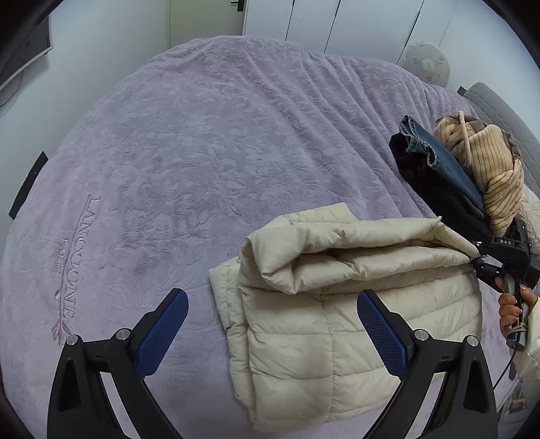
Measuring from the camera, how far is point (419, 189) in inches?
15.05

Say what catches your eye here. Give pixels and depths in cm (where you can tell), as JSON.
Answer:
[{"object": "tan ribbed sweater", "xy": [489, 165]}, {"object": "grey padded headboard", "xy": [506, 111]}, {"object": "purple bedspread", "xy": [202, 162], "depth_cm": 32.6}, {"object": "cream quilted jacket", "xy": [321, 324], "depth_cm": 17.4}, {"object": "black garment", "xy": [429, 182], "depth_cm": 35.9}]

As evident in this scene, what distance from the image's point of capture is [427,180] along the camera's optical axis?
1.180 feet

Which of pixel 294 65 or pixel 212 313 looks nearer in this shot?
pixel 212 313

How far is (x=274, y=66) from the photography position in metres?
0.523

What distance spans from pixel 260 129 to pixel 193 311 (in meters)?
0.364

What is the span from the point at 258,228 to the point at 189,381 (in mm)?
217

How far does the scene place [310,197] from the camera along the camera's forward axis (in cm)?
32.6

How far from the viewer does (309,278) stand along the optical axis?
15.9 cm

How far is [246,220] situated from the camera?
0.285 metres

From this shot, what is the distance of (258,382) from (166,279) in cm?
15.8

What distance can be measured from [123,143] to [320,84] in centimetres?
59.8

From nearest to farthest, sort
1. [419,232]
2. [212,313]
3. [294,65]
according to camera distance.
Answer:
1. [419,232]
2. [212,313]
3. [294,65]

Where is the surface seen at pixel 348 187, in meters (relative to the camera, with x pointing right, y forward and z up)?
(0.136, 0.344, 0.073)

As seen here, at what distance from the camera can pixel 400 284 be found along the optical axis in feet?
0.658

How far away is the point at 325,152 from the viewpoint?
0.384 metres

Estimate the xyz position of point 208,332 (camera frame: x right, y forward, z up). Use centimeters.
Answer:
(-7.3, 20.8, -11.8)

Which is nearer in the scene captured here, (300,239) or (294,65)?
(300,239)
